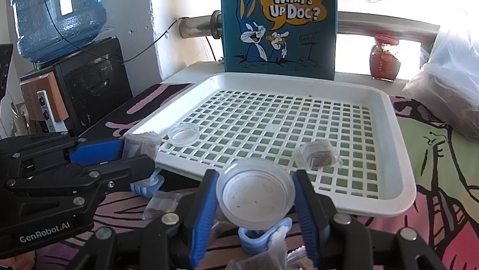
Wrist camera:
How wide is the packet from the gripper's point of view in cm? 3.0 cm
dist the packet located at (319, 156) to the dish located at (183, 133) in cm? 17.1 cm
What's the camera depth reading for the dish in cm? 28.6 cm
